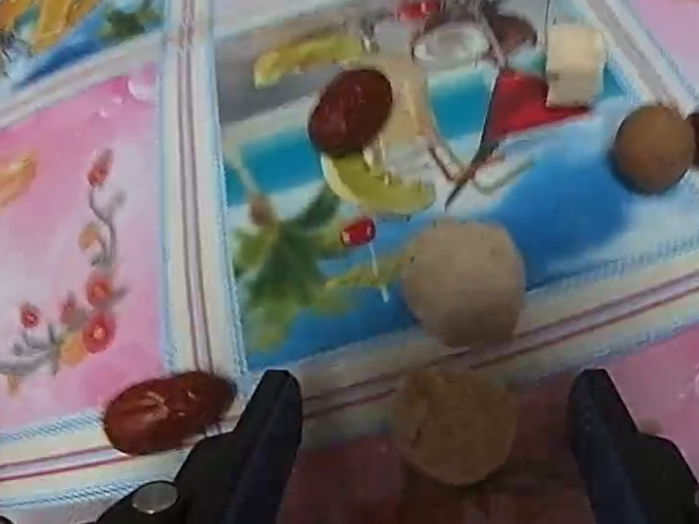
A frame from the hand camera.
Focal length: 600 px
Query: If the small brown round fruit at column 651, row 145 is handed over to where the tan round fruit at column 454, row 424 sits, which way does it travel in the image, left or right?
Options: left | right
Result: left
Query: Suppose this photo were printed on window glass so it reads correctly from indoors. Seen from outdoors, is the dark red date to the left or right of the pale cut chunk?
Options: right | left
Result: right
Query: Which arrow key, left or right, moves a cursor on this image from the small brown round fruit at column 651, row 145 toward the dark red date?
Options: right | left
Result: left
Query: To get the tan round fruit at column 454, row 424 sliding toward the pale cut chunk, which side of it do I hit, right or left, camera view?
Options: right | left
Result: left
